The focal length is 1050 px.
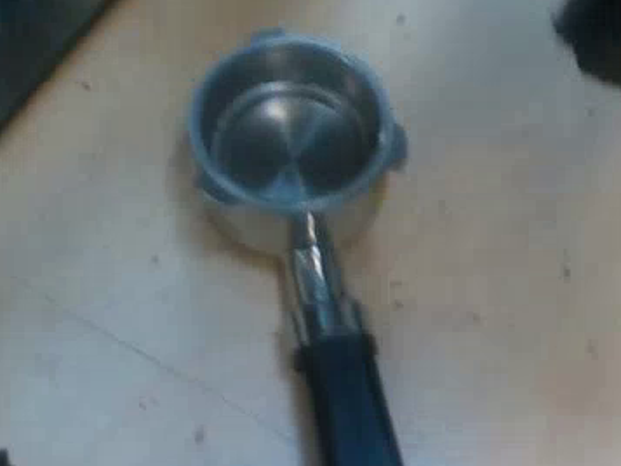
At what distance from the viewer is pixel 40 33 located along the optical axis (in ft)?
1.03

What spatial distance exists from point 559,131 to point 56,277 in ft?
0.56

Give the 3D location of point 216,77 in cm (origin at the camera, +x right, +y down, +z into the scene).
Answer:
(-2.7, -4.5, 31.0)

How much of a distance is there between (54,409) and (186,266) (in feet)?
0.19

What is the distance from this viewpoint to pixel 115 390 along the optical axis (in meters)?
0.31

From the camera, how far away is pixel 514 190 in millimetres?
348

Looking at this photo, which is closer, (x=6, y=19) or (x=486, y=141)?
(x=6, y=19)

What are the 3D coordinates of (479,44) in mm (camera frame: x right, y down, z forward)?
(59, -66, 368)

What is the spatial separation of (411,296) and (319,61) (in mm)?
78

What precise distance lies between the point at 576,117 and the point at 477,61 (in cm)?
3.9

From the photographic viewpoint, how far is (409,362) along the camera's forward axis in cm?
32.1

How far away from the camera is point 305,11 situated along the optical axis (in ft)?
1.20

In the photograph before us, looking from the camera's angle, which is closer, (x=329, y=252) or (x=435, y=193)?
(x=329, y=252)

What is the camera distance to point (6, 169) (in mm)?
333

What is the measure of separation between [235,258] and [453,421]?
84mm

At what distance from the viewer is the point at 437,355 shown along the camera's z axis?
0.32 m

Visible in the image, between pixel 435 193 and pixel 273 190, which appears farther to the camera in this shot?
pixel 435 193

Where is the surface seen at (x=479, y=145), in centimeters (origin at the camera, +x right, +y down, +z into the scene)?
(5.7, -3.0, 35.3)

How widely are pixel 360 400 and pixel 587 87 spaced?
5.87 inches

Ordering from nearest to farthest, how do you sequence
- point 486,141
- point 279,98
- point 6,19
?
point 6,19
point 279,98
point 486,141

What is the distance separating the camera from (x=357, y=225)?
322 mm

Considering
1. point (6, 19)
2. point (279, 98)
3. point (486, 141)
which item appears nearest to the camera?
point (6, 19)

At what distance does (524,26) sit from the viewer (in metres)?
0.37
